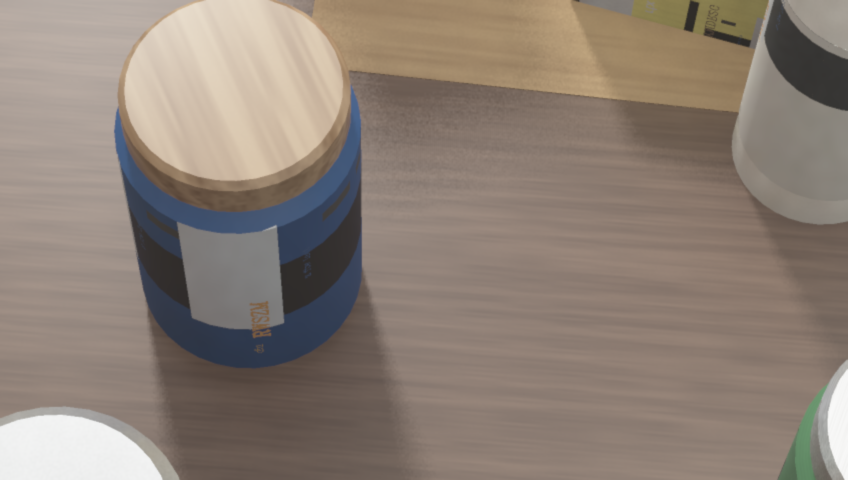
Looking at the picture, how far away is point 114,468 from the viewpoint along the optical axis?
1.727 feet

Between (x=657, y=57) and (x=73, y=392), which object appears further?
(x=657, y=57)

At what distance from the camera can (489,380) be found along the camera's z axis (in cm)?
67.4

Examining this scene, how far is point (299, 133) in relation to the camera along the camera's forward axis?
1.924 ft

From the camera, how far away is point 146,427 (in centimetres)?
66.4

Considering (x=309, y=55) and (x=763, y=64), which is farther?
(x=763, y=64)

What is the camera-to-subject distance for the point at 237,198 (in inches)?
22.96

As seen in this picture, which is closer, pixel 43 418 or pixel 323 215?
pixel 43 418

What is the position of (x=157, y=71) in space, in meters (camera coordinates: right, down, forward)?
(-0.071, -0.045, 0.595)

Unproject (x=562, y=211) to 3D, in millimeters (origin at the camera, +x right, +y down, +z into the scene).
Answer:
(43, -9, 702)

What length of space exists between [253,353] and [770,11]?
0.18 m

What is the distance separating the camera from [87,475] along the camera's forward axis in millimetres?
525

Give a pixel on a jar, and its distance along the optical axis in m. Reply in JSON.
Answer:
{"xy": [242, 179], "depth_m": 0.579}

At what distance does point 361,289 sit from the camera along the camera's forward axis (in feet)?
2.26

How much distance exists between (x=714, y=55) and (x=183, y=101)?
213 millimetres

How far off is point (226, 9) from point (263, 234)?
62 millimetres

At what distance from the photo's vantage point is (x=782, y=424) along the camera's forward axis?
0.67 m

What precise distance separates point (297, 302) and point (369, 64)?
0.384ft
